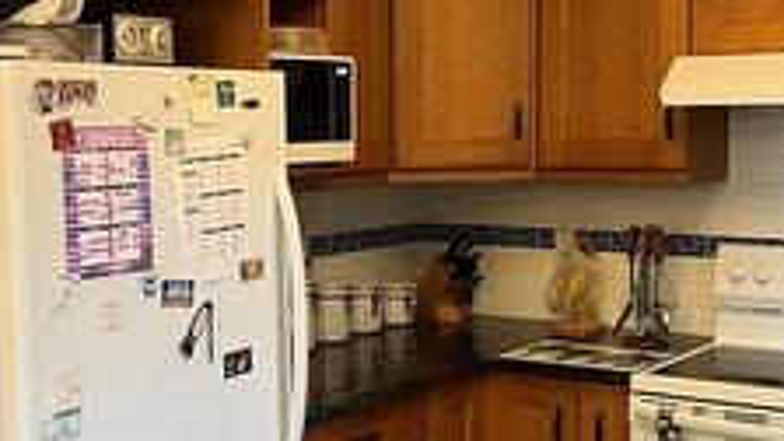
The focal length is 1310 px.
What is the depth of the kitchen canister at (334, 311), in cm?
366.2
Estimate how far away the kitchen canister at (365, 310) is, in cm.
380.1
